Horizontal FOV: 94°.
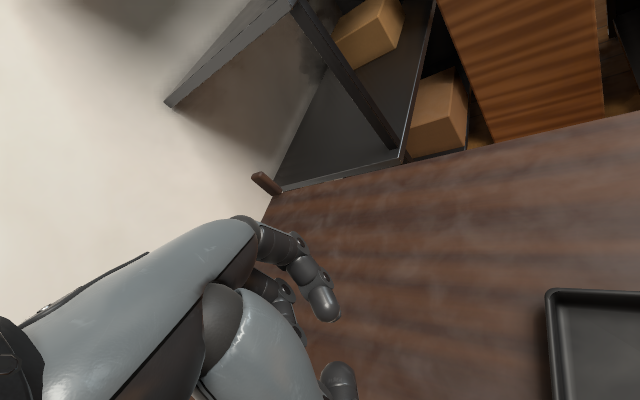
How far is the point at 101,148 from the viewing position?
2.384ft

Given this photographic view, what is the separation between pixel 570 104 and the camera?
3.644ft

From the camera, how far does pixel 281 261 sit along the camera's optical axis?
162 mm

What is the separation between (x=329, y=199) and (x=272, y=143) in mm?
607

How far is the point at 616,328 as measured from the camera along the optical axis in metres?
0.247

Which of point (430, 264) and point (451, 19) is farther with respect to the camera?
point (451, 19)

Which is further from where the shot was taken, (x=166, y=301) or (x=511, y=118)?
(x=511, y=118)

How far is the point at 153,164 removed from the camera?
0.810 meters

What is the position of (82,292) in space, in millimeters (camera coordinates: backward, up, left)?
(-70, -22, 55)

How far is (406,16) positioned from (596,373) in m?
1.344

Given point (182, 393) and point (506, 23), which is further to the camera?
point (506, 23)

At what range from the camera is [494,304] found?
317 mm

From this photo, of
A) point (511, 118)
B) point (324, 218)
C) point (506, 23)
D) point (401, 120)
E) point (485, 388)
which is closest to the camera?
point (485, 388)

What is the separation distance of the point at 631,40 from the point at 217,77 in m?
1.561

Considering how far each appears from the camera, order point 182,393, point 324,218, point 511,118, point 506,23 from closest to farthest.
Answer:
1. point 182,393
2. point 324,218
3. point 506,23
4. point 511,118

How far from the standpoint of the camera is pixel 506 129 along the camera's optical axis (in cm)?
127.7

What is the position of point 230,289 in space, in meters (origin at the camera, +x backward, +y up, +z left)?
(-0.088, -0.026, 0.026)

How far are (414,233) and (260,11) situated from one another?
51.4 cm

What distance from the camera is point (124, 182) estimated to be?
29.66 inches

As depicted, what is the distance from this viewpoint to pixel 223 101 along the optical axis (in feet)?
3.287

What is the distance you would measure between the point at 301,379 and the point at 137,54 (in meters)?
0.992

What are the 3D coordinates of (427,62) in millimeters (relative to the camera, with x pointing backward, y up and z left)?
(-1733, 797, -623)

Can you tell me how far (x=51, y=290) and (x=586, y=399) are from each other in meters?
0.866
